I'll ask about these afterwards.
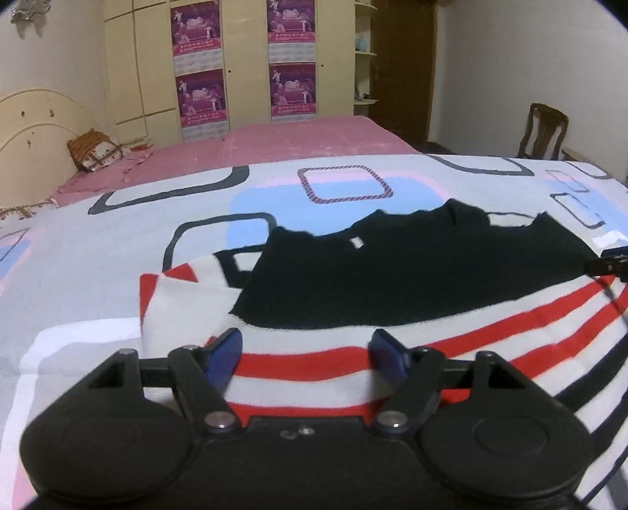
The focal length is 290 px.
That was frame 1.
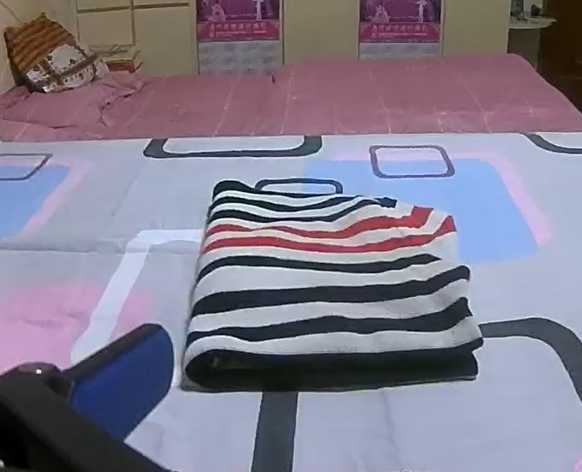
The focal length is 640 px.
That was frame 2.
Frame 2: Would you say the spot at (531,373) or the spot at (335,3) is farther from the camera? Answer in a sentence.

The spot at (335,3) is more distant.

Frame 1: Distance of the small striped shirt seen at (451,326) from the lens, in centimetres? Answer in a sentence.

It's about 16.0 centimetres away.

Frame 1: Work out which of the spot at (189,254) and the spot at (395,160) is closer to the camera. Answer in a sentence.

The nearer one is the spot at (189,254).

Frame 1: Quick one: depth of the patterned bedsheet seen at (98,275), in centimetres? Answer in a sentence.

That's 22.2 centimetres.

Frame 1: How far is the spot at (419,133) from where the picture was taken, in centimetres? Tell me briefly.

Approximately 296.0 centimetres.

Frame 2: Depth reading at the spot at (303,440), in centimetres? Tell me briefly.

About 39.5 centimetres.

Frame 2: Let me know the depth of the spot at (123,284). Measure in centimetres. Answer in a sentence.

The spot at (123,284) sits about 56.1 centimetres away.

